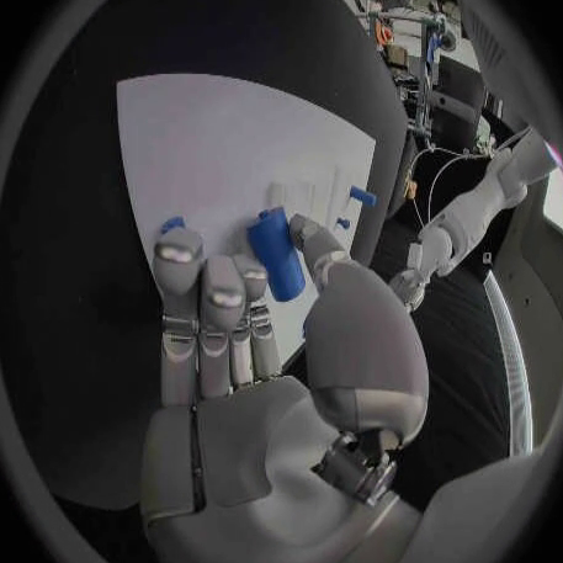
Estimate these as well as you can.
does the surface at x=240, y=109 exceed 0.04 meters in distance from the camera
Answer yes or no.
Yes.

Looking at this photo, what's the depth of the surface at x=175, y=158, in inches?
Around 2.9 inches.

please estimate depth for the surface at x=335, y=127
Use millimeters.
Around 156 millimeters.

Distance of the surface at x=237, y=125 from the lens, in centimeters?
Around 8.9 centimeters.

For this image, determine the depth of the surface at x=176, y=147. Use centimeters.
Around 7.1 centimeters.

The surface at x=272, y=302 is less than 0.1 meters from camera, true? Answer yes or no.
No.

